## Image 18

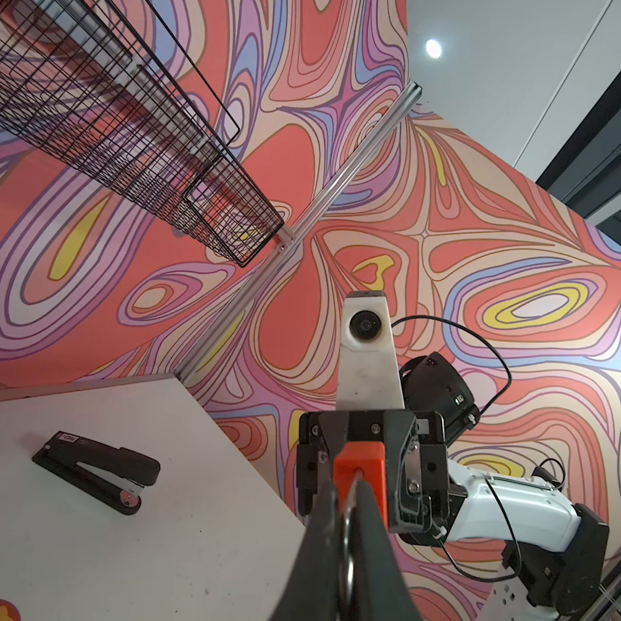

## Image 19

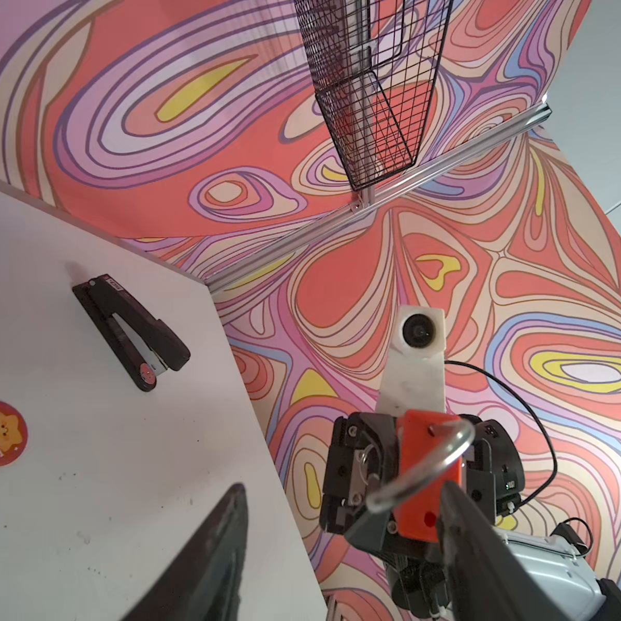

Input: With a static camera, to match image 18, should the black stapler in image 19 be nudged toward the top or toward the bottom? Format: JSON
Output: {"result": "toward the bottom"}
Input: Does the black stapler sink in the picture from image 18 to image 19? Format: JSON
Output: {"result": "no"}
